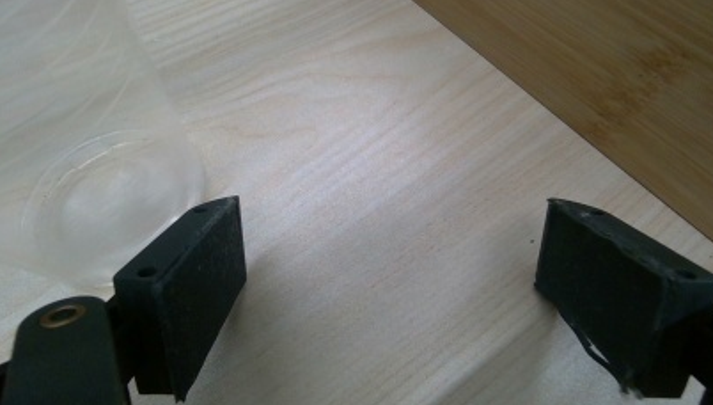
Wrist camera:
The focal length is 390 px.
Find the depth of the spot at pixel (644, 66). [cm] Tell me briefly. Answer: About 9.7 centimeters.
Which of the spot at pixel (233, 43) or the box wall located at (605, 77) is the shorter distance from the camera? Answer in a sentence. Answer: The box wall located at (605, 77) is closest.
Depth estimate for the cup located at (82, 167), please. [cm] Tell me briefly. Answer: Roughly 12.0 centimeters.
